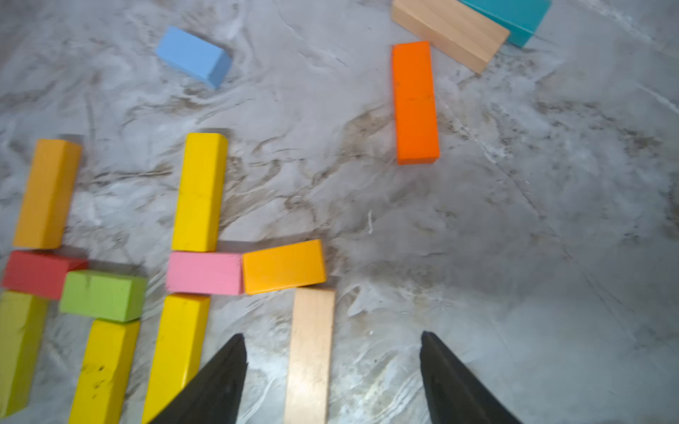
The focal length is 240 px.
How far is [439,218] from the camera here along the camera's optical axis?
181 mm

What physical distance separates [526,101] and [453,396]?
208mm

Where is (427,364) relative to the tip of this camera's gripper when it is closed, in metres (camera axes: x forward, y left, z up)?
(-0.007, -0.034, -0.003)

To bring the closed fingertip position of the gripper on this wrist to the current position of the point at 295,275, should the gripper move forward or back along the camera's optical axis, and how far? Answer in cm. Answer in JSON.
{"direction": "forward", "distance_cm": 7.8}

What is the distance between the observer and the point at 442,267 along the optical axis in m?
0.176

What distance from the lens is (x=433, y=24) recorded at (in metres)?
0.187

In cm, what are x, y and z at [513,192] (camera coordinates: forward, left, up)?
(17.7, -13.3, 1.2)

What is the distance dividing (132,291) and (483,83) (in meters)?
0.319

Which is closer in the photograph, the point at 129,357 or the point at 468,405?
the point at 468,405

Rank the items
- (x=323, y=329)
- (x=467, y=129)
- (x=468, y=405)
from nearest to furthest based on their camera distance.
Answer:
(x=468, y=405) → (x=323, y=329) → (x=467, y=129)

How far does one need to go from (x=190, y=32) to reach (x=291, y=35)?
0.333 feet

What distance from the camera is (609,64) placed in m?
0.181

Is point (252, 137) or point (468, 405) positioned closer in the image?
point (468, 405)

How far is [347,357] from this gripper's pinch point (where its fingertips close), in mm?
96

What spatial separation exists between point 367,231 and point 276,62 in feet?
0.532

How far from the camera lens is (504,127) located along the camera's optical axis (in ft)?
0.604

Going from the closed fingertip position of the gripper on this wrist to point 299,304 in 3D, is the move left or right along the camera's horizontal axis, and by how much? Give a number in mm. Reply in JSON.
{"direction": "left", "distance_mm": 26}

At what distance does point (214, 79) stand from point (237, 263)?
0.498ft

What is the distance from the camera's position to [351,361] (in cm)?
17.6

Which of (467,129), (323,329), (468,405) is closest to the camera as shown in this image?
(468,405)

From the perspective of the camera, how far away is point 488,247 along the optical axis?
0.174 meters

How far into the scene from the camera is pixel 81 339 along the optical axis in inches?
7.91

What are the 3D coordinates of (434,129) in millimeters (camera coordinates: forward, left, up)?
(176, -73, 56)

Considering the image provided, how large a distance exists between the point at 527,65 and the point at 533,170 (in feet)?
0.263

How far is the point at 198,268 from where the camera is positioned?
0.181 meters

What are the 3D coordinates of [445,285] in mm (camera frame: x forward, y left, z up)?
(174, -81, -51)

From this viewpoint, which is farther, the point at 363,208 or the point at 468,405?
the point at 363,208
